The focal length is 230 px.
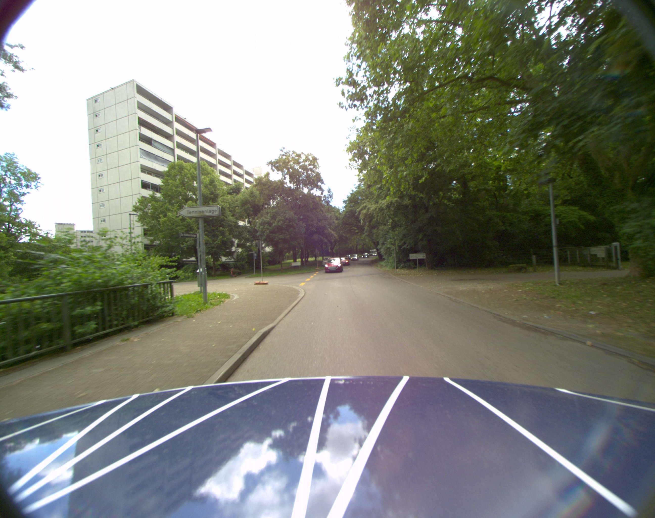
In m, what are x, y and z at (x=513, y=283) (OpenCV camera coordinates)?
(8.58, 1.02, 10.66)

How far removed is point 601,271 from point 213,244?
31285 mm

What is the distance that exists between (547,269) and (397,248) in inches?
425

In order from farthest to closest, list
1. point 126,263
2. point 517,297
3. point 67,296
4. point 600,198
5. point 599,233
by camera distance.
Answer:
point 599,233 > point 600,198 > point 517,297 > point 126,263 > point 67,296

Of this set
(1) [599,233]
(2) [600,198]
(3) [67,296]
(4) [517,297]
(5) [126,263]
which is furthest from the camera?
(1) [599,233]

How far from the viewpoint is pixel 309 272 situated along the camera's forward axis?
27135 mm

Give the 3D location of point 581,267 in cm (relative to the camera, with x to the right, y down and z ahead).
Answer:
(1621, 38, 1475)

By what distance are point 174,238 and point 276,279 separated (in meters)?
18.5

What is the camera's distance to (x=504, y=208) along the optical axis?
19.1 meters

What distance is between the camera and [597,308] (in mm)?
5670

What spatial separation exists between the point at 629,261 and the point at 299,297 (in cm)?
1182

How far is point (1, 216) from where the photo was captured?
935 inches

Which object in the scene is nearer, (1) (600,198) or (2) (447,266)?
(1) (600,198)

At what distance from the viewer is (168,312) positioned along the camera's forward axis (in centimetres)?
597

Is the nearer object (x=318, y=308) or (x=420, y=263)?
(x=318, y=308)

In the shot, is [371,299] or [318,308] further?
[371,299]

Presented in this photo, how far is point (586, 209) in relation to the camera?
1880 cm

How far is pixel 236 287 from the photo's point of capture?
50.1ft

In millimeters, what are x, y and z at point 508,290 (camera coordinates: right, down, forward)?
(6926, 1126, 8852)

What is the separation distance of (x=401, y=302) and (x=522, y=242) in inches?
745

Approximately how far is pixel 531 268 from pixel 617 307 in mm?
12706

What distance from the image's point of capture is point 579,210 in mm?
18961

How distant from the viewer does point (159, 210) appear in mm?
30475
